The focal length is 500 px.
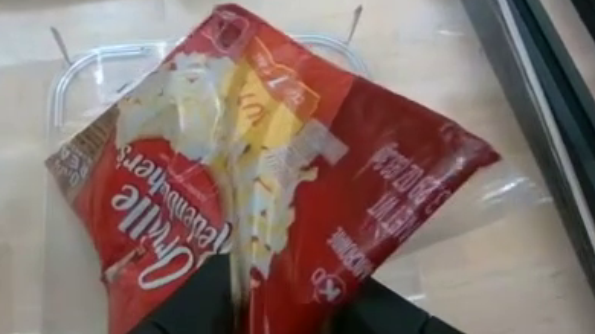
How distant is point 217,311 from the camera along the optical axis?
0.250ft

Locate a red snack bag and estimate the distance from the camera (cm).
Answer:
(267, 186), 9.4 cm

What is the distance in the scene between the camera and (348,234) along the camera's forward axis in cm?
8.1

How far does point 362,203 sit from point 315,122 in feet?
0.07

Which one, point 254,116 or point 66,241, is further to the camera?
point 66,241

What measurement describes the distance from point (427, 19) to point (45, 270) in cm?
23.3

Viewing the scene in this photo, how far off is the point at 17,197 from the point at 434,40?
0.22 metres

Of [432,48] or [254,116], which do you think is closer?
[254,116]

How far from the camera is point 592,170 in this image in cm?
23.6

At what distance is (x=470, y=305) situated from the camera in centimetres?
21.0

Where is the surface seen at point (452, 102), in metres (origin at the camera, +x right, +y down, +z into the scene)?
(0.077, -0.032, 0.264)

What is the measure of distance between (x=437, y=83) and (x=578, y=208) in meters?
0.09

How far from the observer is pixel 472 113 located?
263 millimetres

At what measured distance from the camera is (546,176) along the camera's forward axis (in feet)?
0.80

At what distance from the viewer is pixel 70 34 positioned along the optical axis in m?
0.25

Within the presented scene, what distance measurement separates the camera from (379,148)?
0.08 m

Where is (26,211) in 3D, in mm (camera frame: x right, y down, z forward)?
(-119, 19, 204)

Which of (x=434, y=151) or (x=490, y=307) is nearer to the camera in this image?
(x=434, y=151)
